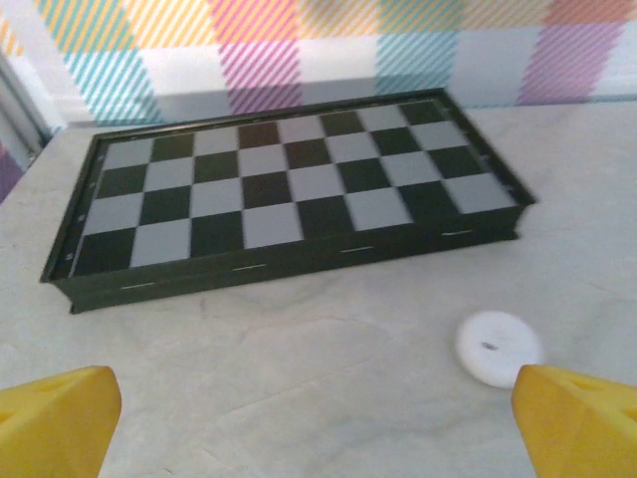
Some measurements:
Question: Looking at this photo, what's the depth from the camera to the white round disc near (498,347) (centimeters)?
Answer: 23.6 cm

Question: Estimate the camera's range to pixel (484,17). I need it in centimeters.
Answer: 40.8 cm

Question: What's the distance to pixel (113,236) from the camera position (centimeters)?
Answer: 28.6 cm

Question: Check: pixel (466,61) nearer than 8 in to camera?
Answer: no

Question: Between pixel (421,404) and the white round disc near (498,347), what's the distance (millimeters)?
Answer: 58 mm

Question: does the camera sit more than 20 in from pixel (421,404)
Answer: no

